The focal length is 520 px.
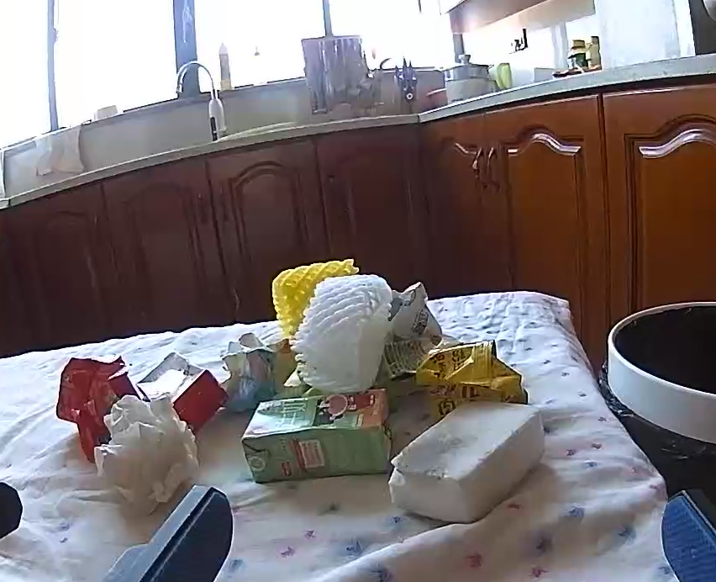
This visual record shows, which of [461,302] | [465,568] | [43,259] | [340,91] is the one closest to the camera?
[465,568]

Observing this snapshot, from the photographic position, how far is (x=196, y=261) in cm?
159.3

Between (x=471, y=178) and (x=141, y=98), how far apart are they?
1.53 metres

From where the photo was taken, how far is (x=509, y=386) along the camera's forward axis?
0.28 metres

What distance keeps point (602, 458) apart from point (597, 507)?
49mm

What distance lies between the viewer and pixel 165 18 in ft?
6.60

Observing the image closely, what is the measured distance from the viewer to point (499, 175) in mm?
1252

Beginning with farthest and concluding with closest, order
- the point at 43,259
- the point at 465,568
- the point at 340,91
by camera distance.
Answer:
the point at 340,91, the point at 43,259, the point at 465,568

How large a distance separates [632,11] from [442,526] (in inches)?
51.08

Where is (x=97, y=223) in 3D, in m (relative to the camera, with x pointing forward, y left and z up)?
(1.490, 0.833, 0.226)

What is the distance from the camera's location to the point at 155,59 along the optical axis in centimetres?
203.2

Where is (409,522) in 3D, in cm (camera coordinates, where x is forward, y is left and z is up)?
(23.5, -2.3, -11.3)

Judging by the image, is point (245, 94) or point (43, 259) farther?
point (245, 94)

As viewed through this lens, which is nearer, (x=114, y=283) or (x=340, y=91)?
(x=114, y=283)

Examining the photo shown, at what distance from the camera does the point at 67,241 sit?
147.2 centimetres

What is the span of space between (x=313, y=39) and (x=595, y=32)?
105.8 centimetres

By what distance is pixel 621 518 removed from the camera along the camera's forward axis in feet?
0.64

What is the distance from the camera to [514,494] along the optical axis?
229 millimetres

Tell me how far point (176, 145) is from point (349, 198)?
2.662ft

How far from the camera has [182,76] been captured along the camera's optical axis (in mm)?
1971

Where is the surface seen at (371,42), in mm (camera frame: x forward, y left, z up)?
(2158, -23, 1123)

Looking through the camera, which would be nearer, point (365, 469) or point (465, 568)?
point (465, 568)

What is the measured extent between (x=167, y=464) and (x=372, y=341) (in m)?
0.15
